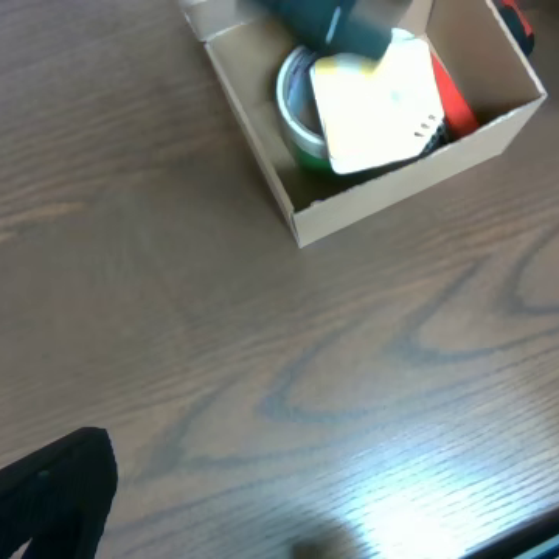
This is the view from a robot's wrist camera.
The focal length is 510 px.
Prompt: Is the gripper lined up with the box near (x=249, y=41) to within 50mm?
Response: No.

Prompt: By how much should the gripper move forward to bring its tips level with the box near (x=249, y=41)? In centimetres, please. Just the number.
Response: 32.3

